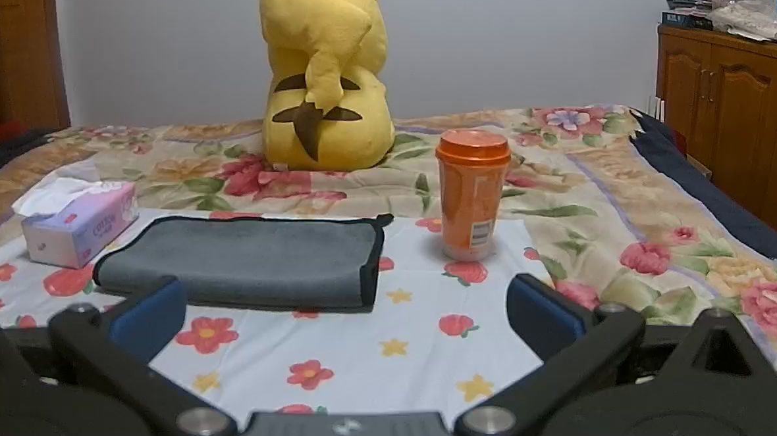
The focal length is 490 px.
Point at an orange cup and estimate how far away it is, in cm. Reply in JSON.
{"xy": [472, 158], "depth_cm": 48.3}
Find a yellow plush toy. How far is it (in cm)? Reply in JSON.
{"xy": [322, 22], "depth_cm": 77.8}
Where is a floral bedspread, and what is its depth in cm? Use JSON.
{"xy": [615, 230], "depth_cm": 59.8}
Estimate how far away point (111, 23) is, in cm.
184.7
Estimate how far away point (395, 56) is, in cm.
181.1
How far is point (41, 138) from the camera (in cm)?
100.3
